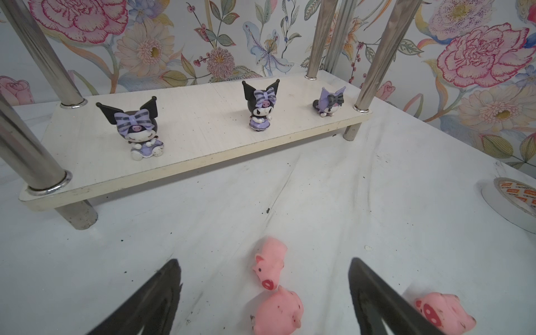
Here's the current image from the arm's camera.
Prompt: Which fits the blank to make this true, farther from or closer to: 'the purple figurine at (x=330, y=101) is ___ the camera than the pink pig at (x=270, y=263)'?
Response: farther from

Prompt: If the photo were flipped upside down, which of the purple-white figurine at (x=261, y=98) or the pink pig at (x=270, y=263) would end up nearer the top edge?
Response: the pink pig

